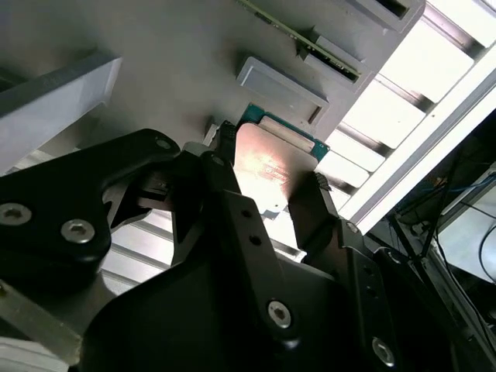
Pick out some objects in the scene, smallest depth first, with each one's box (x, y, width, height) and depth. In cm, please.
- gray metal bracket: [0, 53, 121, 121], 12.1 cm
- green circuit board: [238, 104, 91, 58], 13.6 cm
- green circuit board: [236, 0, 124, 82], 16.7 cm

